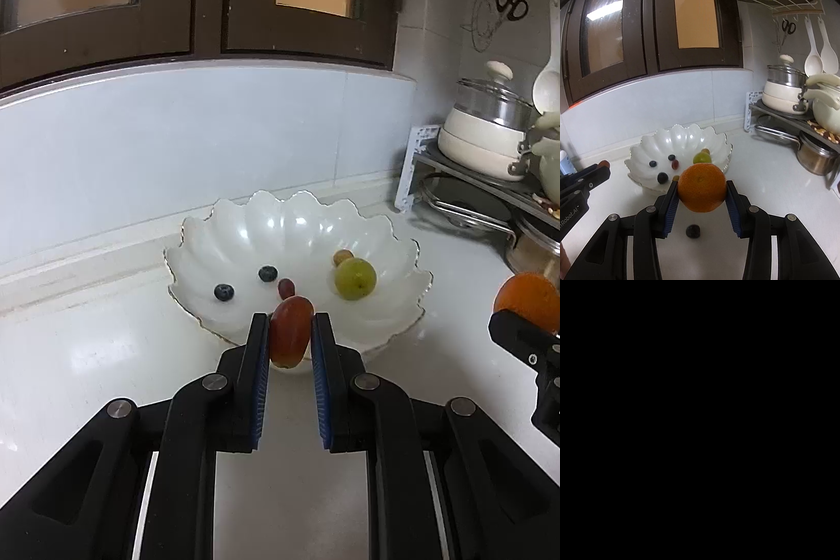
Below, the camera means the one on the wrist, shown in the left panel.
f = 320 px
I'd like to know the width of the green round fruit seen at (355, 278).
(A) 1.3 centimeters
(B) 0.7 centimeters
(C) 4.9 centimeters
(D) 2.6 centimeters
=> C
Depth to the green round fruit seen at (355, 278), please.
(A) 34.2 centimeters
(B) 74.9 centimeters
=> A
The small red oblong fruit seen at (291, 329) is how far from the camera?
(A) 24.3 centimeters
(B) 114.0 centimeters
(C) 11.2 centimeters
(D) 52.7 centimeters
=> C
